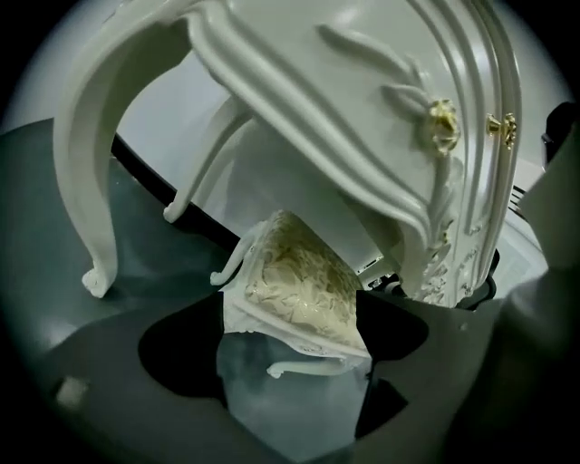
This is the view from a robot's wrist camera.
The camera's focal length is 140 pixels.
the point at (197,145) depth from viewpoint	13 in.
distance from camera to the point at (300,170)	18 in.
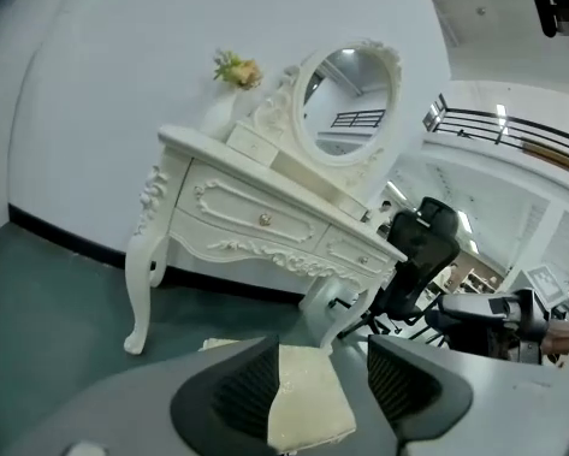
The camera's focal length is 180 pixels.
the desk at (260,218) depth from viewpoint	17 in.
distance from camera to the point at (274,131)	29 in.
